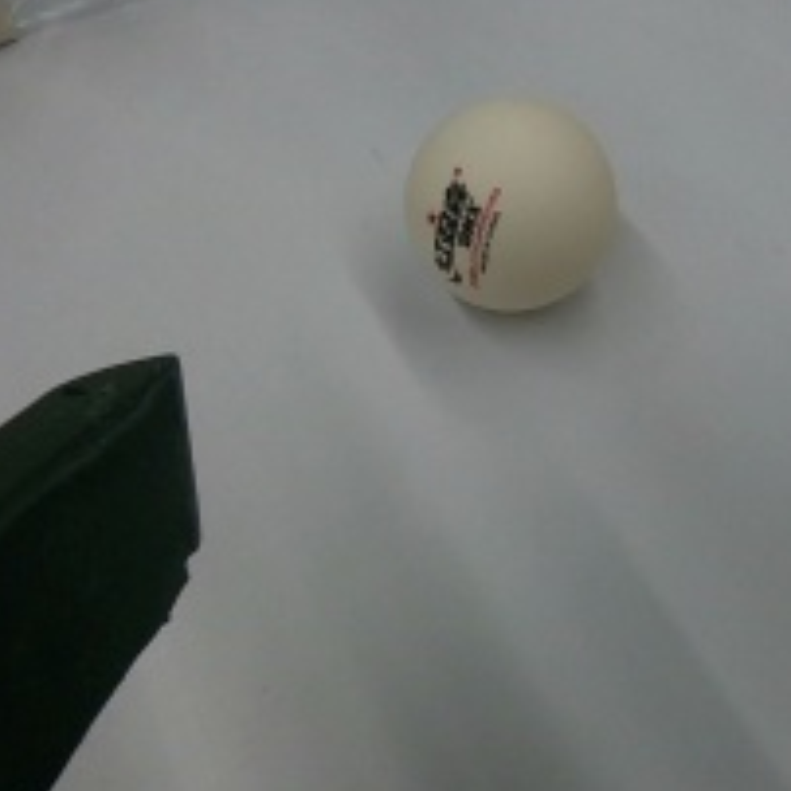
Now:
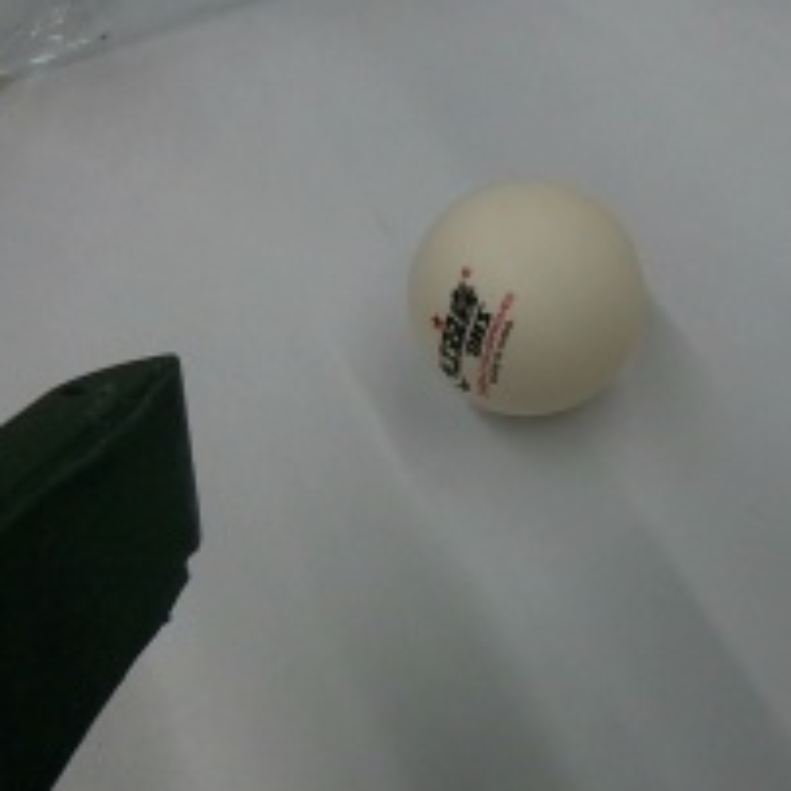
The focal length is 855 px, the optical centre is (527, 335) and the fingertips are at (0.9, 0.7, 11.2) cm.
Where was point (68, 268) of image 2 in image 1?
[86, 201]
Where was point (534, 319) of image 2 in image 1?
[518, 211]
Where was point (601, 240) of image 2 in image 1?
[576, 146]
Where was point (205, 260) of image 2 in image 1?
[213, 194]
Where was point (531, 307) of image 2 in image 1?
[516, 201]
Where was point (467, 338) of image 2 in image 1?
[460, 230]
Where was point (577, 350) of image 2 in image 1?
[557, 241]
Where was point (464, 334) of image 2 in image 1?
[456, 227]
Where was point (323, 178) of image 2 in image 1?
[321, 116]
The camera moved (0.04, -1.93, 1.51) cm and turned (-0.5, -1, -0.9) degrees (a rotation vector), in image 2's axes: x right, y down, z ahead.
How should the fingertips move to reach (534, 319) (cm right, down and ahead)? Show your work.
In image 1: (518, 211)
Lens distortion: small
Corrected for the turn = (518, 211) rotated by (0.5, 1, 0.9) degrees = (535, 203)
Disparity in y = 203 − 319 = -116 px
Pixels from centre = 203 − 335 = -132 px
Depth = (focal length × move down − pixels from centre × move ahead) ÷ disparity = (855 × (-1.93) − (-132) × 1.51) ÷ (-116) = (-1650.15 − (-199.32)) ÷ (-116) = -1450.83 ÷ (-116) = 12.5 cm
Right of the camera = (x − centre x) × depth ÷ focal length = (534 − 527) × 12.5 ÷ 855 = 0.1 cm
Down from the camera = (y − centre y) × depth ÷ focal length = (319 − 335) × 12.5 ÷ 855 = -0.2 cm
Offset = (right, down, depth) − fingertips = (0.1, -0.2, 12.5) − (0.9, 0.7, 11.2) = (-0.8, -0.9, 1.3) cm
Would the fingertips close on that exact spot? maybe
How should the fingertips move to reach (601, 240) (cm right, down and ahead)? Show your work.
In image 1: (576, 146)
Lens distortion: small
Corrected for the turn = (576, 146) rotated by (0.5, 1, 0.9) degrees = (594, 139)
Disparity in y = 139 − 240 = -101 px
Pixels from centre = 139 − 335 = -196 px
Depth = (focal length × move down − pixels from centre × move ahead) ÷ disparity = (855 × (-1.93) − (-196) × 1.51) ÷ (-101) = (-1650.15 − (-295.96)) ÷ (-101) = -1354.19 ÷ (-101) = 13.4 cm
Right of the camera = (x − centre x) × depth ÷ focal length = (601 − 527) × 13.4 ÷ 855 = 1.2 cm
Down from the camera = (y − centre y) × depth ÷ focal length = (240 − 335) × 13.4 ÷ 855 = -1.5 cm
Offset = (right, down, depth) − fingertips = (1.2, -1.5, 13.4) − (0.9, 0.7, 11.2) = (0.3, -2.2, 2.2) cm
Would the fingertips close on that exact spot? no
